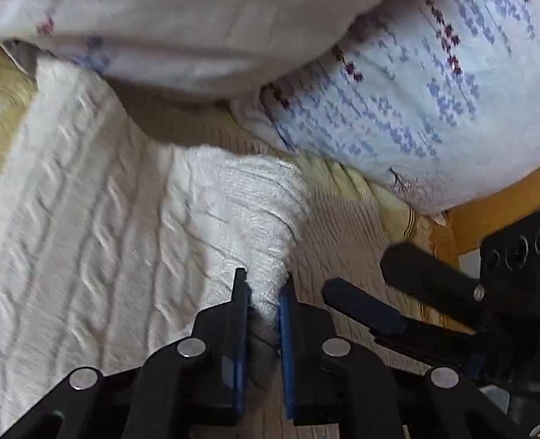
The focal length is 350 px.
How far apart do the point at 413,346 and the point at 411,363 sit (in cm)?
12.0

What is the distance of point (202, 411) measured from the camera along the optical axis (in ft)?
0.23

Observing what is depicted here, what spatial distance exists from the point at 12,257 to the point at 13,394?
57 millimetres

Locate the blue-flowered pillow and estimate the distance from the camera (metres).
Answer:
(466, 78), 0.244 metres

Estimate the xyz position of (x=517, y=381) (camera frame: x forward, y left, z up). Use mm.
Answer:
(128, -122, -83)

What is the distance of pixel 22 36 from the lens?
0.12 metres

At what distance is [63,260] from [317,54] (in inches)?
8.03

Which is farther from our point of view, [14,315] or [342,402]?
[14,315]

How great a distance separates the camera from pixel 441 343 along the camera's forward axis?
153 millimetres

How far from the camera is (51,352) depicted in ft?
0.37

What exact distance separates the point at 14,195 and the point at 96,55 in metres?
0.09

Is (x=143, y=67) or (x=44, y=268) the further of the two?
(x=143, y=67)

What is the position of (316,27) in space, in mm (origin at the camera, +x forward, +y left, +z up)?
(190, -29, 117)

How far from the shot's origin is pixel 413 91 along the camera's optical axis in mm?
261

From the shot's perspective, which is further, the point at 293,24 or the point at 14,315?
the point at 293,24

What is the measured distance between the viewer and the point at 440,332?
156 mm

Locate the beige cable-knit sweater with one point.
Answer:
(83, 233)

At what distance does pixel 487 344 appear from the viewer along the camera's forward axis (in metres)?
0.14

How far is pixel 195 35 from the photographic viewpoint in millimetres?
152
